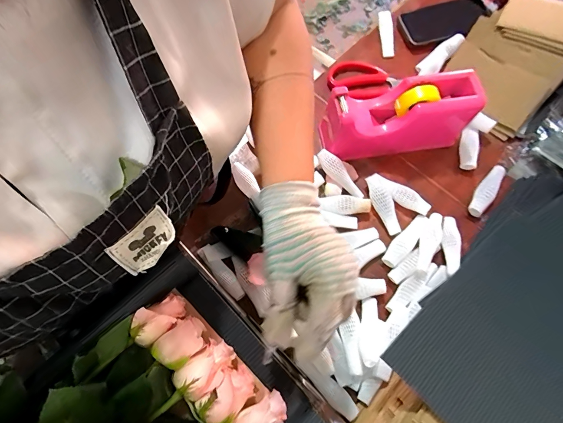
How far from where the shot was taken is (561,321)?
518 millimetres

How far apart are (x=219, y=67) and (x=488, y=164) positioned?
17.66 inches

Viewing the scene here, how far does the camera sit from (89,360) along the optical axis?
10.03 inches

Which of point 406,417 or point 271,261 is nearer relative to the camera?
point 271,261

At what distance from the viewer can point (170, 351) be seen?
10.51 inches

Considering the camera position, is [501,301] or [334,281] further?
[501,301]

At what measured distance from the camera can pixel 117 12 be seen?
16.9 cm

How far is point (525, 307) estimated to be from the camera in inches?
21.72

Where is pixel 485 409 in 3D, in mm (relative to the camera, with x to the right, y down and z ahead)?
(365, 358, 609)

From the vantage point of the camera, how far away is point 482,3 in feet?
2.105

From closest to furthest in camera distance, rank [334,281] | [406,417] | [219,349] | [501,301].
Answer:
1. [334,281]
2. [219,349]
3. [406,417]
4. [501,301]

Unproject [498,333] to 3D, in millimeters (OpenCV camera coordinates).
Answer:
(367, 209, 585)

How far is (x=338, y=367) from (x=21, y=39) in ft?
1.367

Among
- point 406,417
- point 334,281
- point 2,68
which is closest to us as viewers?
point 2,68

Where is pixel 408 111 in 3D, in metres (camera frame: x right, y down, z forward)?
(0.166, -0.130, 0.466)

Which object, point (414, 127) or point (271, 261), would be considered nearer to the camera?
point (271, 261)

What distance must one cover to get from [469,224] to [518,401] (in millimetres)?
339

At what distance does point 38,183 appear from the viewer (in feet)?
0.597

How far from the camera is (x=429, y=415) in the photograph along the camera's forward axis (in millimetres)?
308

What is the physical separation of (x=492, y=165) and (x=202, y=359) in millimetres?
492

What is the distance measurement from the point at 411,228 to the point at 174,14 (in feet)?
1.302

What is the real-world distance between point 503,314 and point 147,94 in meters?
0.634

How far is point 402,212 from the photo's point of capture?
0.499 meters
